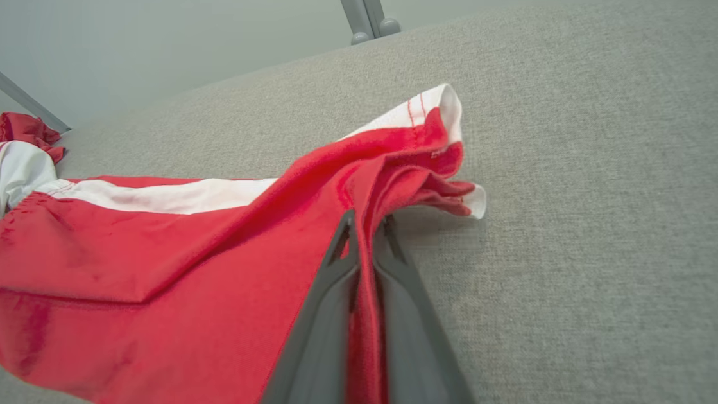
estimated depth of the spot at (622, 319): 113mm
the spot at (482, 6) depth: 541mm
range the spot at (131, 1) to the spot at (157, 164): 535mm
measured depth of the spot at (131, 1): 579mm
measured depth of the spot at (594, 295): 121mm
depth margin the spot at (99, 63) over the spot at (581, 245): 570mm
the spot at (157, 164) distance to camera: 281mm
